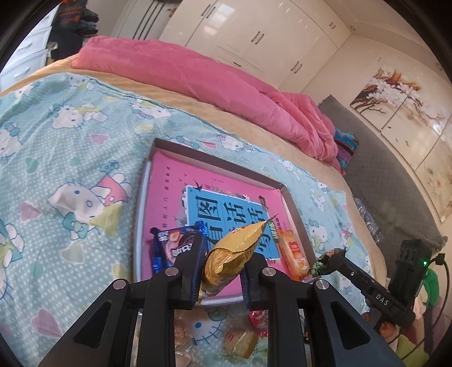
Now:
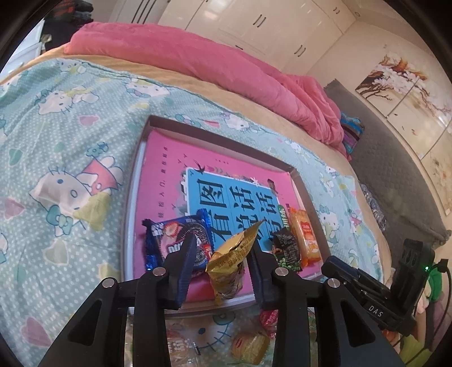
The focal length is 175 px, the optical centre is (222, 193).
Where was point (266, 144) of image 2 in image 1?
[259, 163]
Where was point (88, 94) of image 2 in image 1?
[98, 113]
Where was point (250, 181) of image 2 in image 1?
[242, 197]
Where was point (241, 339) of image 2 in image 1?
[233, 334]
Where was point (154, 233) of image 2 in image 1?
[161, 239]
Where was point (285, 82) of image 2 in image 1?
[280, 101]
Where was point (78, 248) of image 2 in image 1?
[94, 250]
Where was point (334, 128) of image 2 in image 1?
[328, 144]
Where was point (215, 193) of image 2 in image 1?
[211, 208]
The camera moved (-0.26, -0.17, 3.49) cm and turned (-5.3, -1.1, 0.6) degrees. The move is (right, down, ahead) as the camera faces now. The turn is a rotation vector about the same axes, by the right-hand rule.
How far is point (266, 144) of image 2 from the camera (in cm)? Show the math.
Match in image 1: (259, 163)
Lens distortion: small
Corrected for the turn = (259, 163) rotated by (5.3, 1.1, -0.6) degrees = (263, 145)
Shift in x = 263 - 266 = -3 px, too small to triangulate
Depth ≈ 40.7 cm
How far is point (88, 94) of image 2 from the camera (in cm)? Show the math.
Match in image 1: (98, 113)
Lens distortion: too large to triangulate
Depth ≈ 19.4 cm
